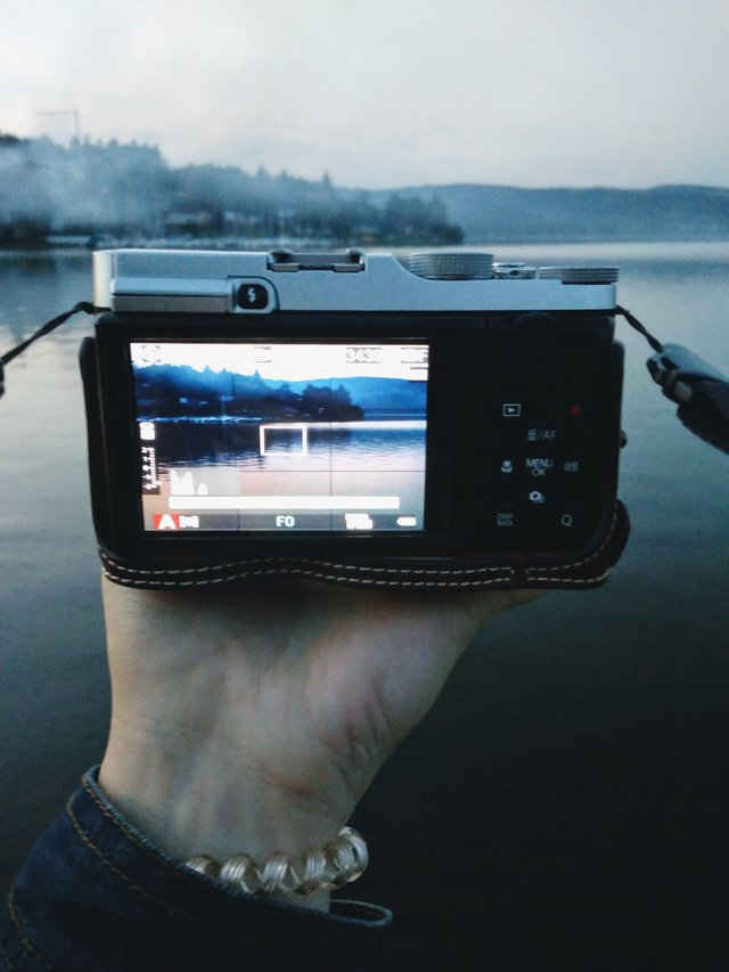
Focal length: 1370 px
What's the end-to-end length of the camera in centimeters? Leave out the unit.

12.7

Judging from the image, how far is the camera at (354,418) from the silver beaded bracelet at (292,868) in centimeters? Leave out the unit.

10.4

